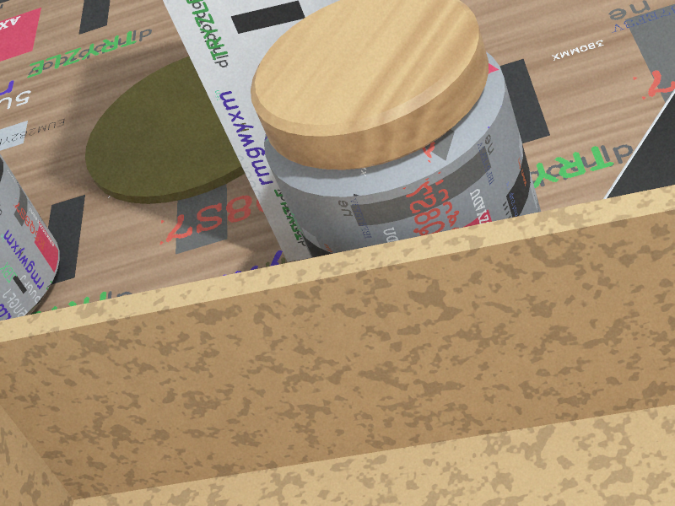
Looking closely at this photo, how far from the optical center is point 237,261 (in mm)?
450

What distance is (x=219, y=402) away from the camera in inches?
13.79

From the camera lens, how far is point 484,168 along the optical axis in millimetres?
320

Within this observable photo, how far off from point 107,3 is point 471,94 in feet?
1.195

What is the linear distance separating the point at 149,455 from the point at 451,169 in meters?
0.131

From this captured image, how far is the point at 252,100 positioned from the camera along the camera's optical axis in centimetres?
32.6

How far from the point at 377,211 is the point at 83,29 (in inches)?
13.71

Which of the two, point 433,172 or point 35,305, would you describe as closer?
point 433,172

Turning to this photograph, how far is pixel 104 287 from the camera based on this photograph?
1.521 ft

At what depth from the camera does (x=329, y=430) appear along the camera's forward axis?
357 mm

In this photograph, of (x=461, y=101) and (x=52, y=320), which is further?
(x=52, y=320)

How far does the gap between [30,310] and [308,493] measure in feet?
0.507

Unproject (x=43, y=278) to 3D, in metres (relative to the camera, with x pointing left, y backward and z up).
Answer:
(0.110, -0.462, -0.010)

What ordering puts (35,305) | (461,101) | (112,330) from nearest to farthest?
(461,101) → (112,330) → (35,305)

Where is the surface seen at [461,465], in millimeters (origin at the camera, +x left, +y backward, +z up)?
(-35, -349, -60)

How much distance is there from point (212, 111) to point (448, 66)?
22.8cm

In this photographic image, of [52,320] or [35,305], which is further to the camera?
[35,305]

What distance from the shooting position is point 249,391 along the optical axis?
0.346 metres

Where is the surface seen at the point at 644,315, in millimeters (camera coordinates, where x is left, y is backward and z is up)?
(-79, -318, -16)

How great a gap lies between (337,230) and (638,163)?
13.1 cm

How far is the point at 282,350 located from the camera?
33.4 cm

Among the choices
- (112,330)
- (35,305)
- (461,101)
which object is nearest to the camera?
(461,101)

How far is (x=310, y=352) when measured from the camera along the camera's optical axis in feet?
1.096
